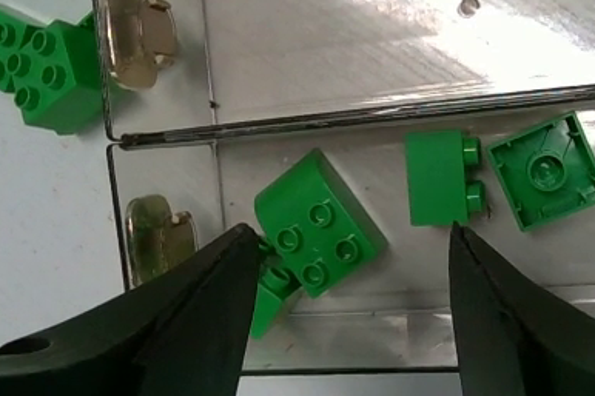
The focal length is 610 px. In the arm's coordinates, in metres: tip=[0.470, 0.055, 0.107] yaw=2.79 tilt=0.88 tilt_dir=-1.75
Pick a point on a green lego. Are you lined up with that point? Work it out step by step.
Green lego: at (547, 167)
Where the gripper would land if lowered straight down: (411, 210)
Error right in the picture ≈ 0.050 m
Error up in the picture ≈ 0.017 m
Picture right, in the arm's axes = (cos(yaw), sin(yaw)) = (cos(2.79), sin(2.79)) = (-0.939, 0.344)
Picture up, in the arm's axes = (-sin(yaw), cos(yaw)) = (-0.344, -0.939)
Move = error right × picture right + error up × picture up = 0.050 × (-0.939, 0.344) + 0.017 × (-0.344, -0.939) = (-0.053, 0.001) m
Goal = tip + move = (0.470, 0.055) + (-0.053, 0.001) = (0.417, 0.056) m
Length of the move = √((-0.053)² + 0.001²) = 0.053 m
Lined up (within 0.02 m)? 0.053 ≥ 0.02, so no
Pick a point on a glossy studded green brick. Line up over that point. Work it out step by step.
Glossy studded green brick: at (324, 236)
Where the gripper would land if lowered straight down: (411, 210)
Error right in the picture ≈ -0.029 m
Error up in the picture ≈ -0.010 m
Picture right, in the arm's axes = (cos(yaw), sin(yaw)) = (cos(2.79), sin(2.79)) = (-0.939, 0.344)
Picture up, in the arm's axes = (-sin(yaw), cos(yaw)) = (-0.344, -0.939)
Move = error right × picture right + error up × picture up = -0.029 × (-0.939, 0.344) + (-0.010) × (-0.344, -0.939) = (0.031, -0.001) m
Goal = tip + move = (0.470, 0.055) + (0.031, -0.001) = (0.501, 0.054) m
Length of the move = √(0.031² + (-0.001)²) = 0.031 m
Lined up already (within 0.02 m)? 0.031 ≥ 0.02, so no
